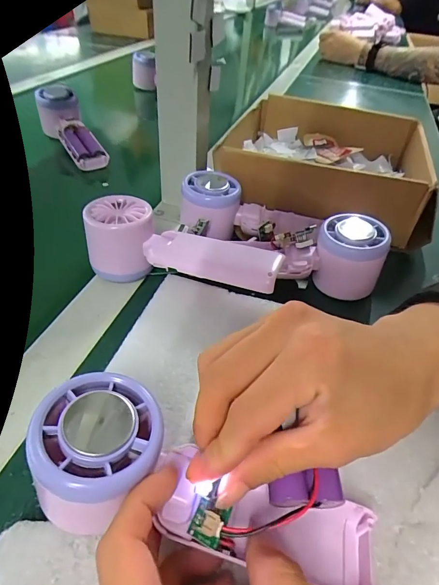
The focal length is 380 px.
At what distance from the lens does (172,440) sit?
22.0cm

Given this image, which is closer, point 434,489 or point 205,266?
point 434,489

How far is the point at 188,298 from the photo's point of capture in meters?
0.30

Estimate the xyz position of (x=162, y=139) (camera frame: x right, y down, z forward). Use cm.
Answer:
(-6.0, -16.0, 39.3)

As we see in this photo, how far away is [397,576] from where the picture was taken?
0.18 metres

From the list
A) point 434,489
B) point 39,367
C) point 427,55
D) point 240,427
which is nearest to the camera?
point 240,427

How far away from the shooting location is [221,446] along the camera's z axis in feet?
0.52

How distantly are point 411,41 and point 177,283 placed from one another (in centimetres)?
174.2

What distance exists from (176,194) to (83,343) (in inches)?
8.14

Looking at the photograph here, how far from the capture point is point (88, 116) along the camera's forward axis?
142.7 cm

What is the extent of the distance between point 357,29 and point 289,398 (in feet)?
5.02

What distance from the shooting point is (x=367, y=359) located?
5.92 inches

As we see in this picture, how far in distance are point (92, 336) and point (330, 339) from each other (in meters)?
0.19

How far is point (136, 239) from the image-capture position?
0.30m

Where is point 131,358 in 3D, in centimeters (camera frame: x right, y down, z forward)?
(-5.9, 4.5, 25.3)

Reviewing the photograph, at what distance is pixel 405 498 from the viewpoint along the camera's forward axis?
0.20m

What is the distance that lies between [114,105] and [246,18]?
29.79 inches

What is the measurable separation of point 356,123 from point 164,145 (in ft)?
0.90

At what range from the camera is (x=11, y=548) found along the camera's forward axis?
172 mm

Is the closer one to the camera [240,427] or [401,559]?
[240,427]

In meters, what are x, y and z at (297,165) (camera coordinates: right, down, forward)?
(0.073, -0.119, 0.353)

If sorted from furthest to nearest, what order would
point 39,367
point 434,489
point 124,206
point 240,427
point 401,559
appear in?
point 124,206
point 39,367
point 434,489
point 401,559
point 240,427
